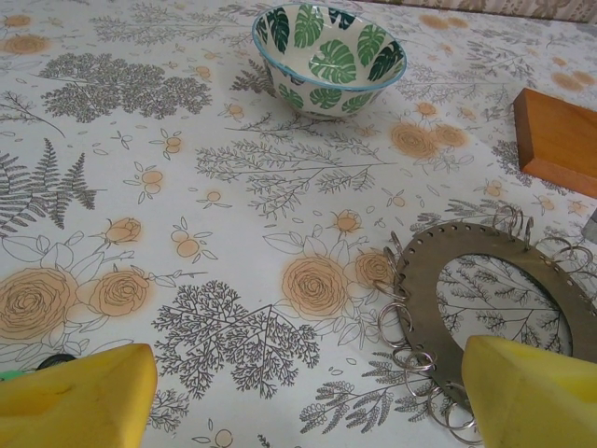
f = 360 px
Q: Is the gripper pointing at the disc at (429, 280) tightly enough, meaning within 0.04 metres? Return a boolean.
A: False
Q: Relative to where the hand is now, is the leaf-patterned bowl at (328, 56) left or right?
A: right
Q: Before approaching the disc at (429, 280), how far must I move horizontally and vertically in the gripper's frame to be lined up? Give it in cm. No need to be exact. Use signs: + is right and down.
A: (8, 6)
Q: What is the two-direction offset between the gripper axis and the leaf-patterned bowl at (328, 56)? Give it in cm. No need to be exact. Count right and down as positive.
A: (2, -7)
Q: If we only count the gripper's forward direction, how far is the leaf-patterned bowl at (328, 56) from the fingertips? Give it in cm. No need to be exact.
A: 30
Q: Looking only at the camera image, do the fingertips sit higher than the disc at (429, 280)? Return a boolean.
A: False
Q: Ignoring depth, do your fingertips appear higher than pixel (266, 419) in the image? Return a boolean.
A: True
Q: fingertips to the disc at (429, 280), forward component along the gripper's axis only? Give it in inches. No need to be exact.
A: 5
